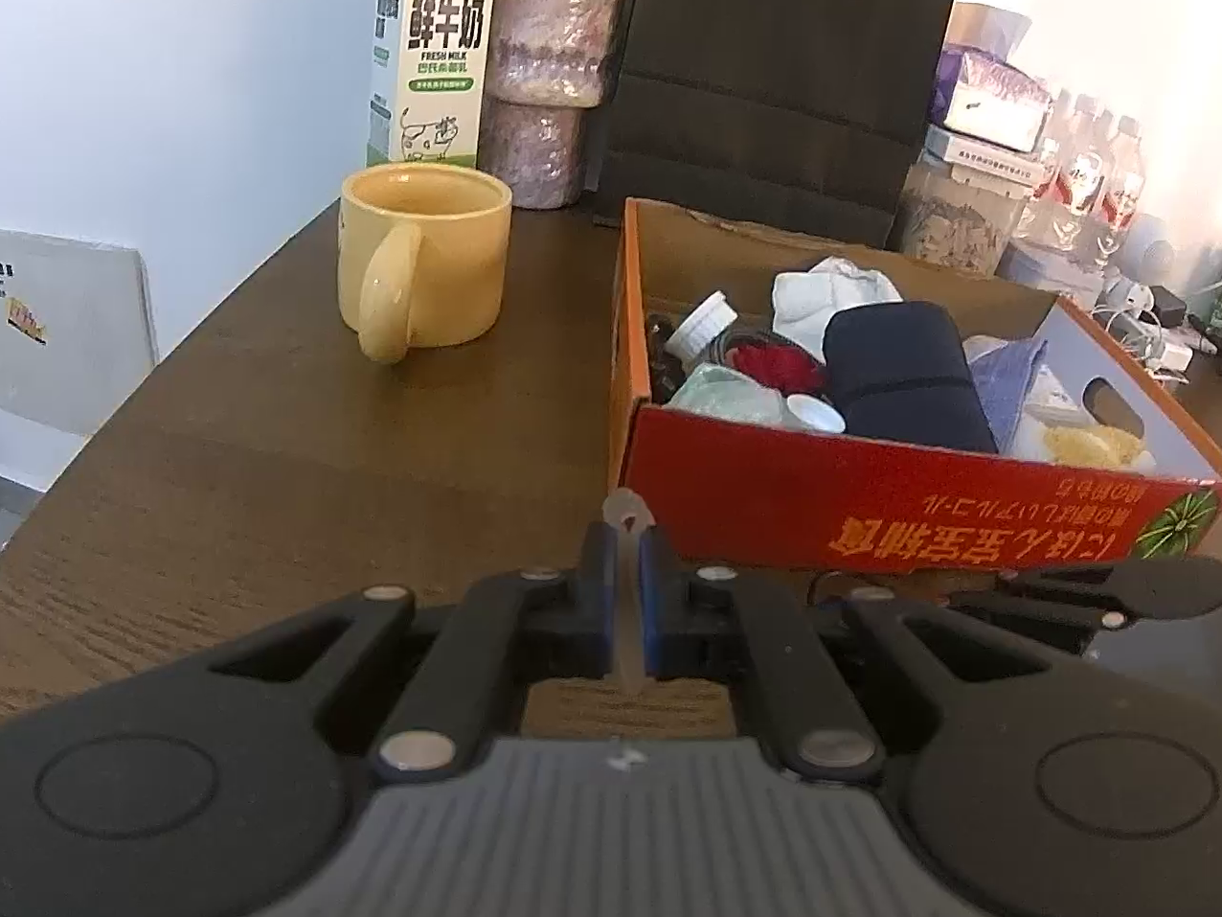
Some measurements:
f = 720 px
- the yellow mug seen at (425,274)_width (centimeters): 9.4
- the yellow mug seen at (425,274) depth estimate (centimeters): 35.1
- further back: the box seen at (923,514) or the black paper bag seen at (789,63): black paper bag
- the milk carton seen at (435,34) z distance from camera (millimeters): 470
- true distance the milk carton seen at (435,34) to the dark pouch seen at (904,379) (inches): 15.6
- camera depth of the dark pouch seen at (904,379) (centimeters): 32.2
